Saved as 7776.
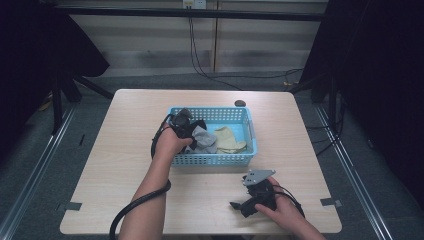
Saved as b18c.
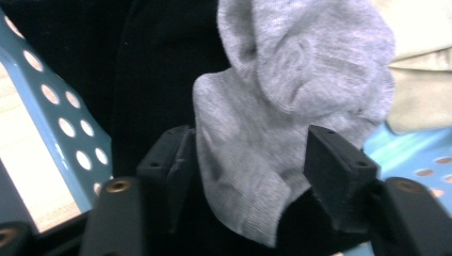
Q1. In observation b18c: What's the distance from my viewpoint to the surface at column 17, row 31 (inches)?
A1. Looks like 3.6 in.

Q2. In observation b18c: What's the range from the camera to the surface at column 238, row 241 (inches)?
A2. 4.9 in from the camera.

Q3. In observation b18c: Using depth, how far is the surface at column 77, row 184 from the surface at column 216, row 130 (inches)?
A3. Straight line: 2.2 in.

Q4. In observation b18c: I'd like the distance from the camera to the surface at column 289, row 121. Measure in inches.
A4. 3.9 in from the camera.

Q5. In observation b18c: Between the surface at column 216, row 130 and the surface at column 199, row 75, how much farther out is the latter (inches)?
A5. That's about 1.1 in.

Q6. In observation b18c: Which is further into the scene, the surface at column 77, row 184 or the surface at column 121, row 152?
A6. The surface at column 121, row 152, it's more distant.

